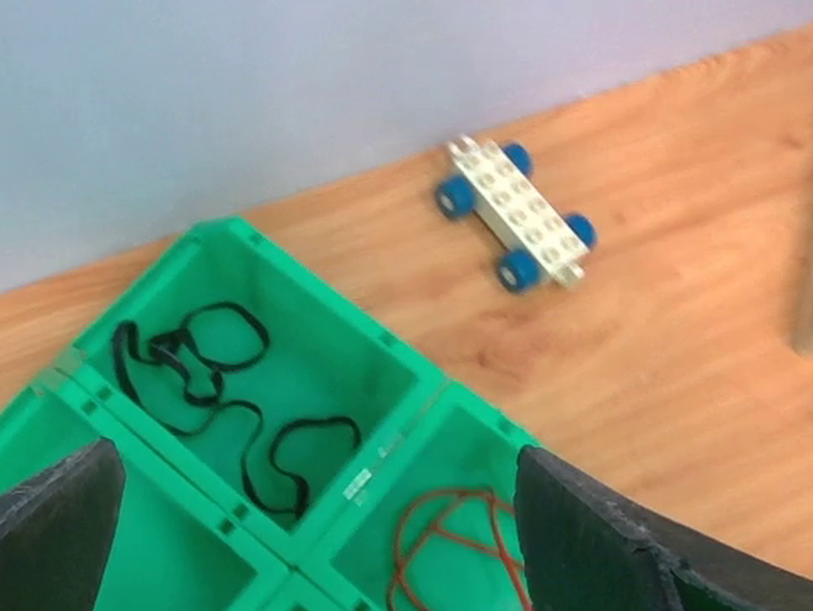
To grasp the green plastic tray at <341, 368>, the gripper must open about 4.7 inches.
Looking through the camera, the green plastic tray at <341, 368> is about 16.5 inches away.
